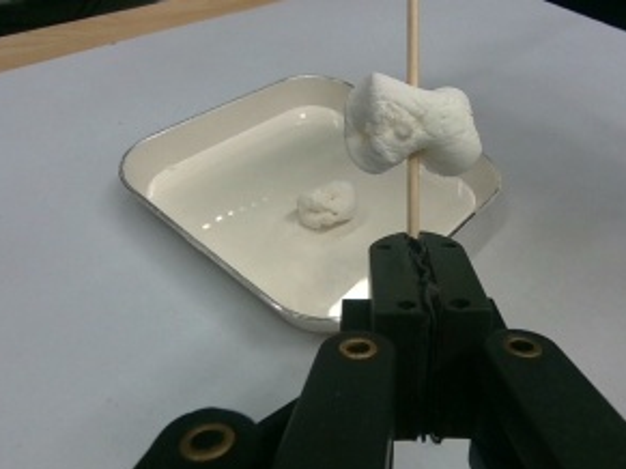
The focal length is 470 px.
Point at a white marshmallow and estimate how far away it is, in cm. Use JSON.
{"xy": [328, 203], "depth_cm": 22.4}
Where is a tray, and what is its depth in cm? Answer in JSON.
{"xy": [220, 173], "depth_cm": 25.0}
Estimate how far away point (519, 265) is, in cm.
23.0
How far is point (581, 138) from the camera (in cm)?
31.8
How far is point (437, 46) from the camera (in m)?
0.392
